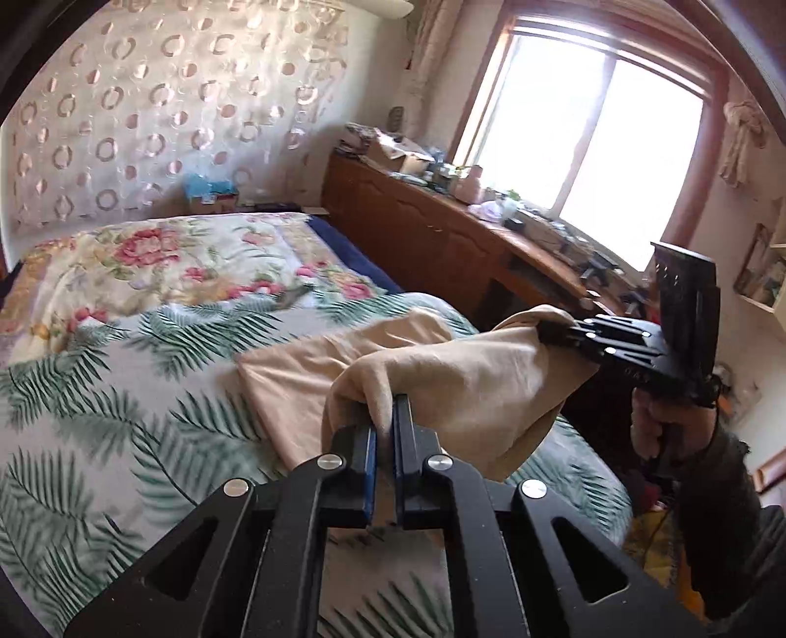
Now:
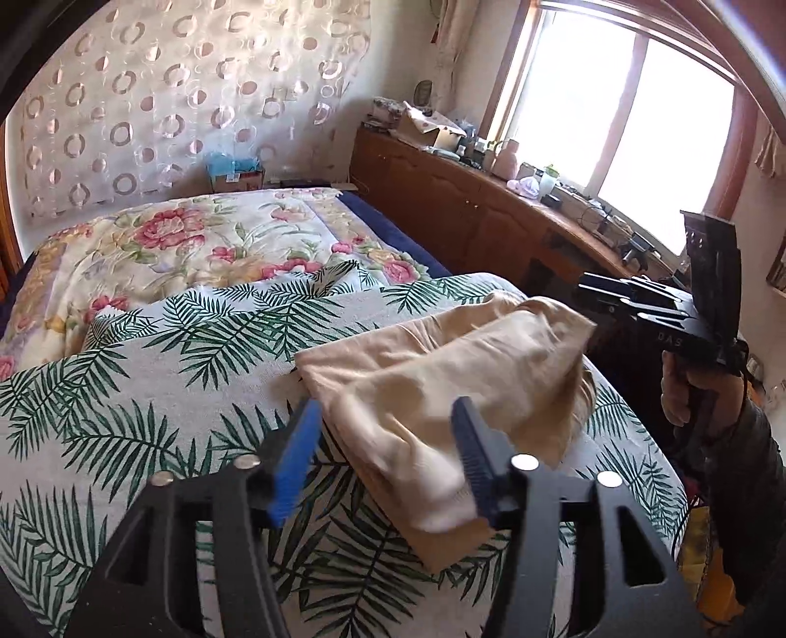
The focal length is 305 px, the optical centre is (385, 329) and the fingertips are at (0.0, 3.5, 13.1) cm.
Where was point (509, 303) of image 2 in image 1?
[429, 317]
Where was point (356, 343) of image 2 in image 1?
[285, 348]
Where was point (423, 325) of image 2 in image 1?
[345, 336]
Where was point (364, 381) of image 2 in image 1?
[290, 380]
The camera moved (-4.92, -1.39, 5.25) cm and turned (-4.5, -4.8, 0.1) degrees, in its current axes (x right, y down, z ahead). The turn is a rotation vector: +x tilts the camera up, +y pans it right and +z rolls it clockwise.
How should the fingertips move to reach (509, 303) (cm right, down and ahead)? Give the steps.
Match in image 1: (429, 317)
Lens distortion: too large to triangulate
Estimated depth ≈ 29.4 cm
Right of the camera ≈ 12.8 cm
Down from the camera ≈ -2.7 cm
Offset = (right, down, depth) - fingertips = (12.8, -2.7, 29.4) - (0.0, 3.5, 13.1) = (12.8, -6.2, 16.3) cm
Is that point where the fingertips would close? no
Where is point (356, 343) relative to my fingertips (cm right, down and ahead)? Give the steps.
Match in image 1: (285, 348)
Lens distortion: too large to triangulate
Estimated depth ≈ 24.3 cm
Right of the camera = (x - centre x) · depth / focal length = (356 - 385) · 24.3 / 305 = -2.3 cm
Down from the camera = (y - centre y) · depth / focal length = (343 - 329) · 24.3 / 305 = 1.1 cm
Offset = (right, down, depth) - fingertips = (-2.3, 1.1, 24.3) - (0.0, 3.5, 13.1) = (-2.3, -2.4, 11.2) cm
Is that point where the fingertips would close? no
